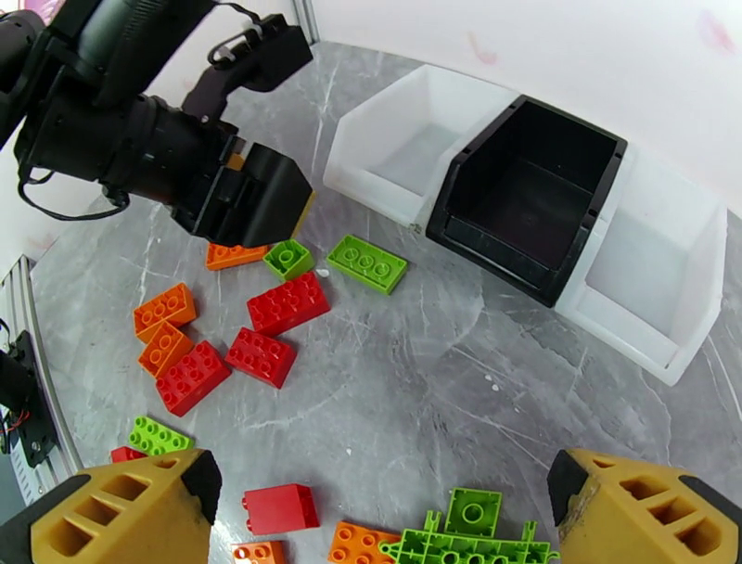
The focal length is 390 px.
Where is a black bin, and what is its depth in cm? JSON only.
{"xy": [524, 192], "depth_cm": 36.8}
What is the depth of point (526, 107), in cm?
33.6
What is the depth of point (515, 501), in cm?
22.3
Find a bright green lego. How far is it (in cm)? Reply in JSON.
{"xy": [375, 267], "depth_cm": 32.6}
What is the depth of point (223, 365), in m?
0.291
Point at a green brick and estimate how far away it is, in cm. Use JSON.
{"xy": [289, 259], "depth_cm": 33.1}
